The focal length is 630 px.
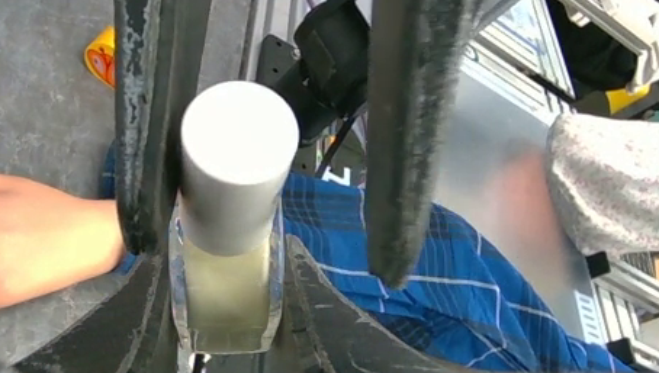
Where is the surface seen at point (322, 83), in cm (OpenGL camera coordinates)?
(-0.7, 8.3, -50.5)

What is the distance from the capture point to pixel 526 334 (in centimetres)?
58.5

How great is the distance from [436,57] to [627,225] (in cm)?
78.1

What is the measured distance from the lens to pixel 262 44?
62.9 centimetres

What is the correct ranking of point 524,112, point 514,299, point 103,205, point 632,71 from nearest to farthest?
point 103,205
point 514,299
point 524,112
point 632,71

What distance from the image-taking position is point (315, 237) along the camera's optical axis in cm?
48.7

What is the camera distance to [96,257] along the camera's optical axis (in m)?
0.372

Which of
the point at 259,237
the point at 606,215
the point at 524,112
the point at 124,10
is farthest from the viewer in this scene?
the point at 524,112

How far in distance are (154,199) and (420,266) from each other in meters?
0.468

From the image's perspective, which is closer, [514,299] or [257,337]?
[257,337]

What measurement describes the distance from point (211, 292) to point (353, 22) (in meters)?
0.405

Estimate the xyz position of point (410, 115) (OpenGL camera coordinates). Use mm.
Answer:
(10, 9, -82)

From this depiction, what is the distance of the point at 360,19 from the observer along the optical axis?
1.588ft

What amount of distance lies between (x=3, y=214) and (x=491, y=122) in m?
0.663

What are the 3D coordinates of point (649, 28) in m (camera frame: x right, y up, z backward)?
(0.660, 0.333, -1.407)

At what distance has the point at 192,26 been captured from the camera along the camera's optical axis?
98 mm

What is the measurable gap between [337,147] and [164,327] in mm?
536

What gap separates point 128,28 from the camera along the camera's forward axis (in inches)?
3.09

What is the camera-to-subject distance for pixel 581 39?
142.8 centimetres

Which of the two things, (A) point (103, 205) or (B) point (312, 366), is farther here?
(A) point (103, 205)

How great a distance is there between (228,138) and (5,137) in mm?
391

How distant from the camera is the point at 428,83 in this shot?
8.3 centimetres

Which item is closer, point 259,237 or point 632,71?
point 259,237
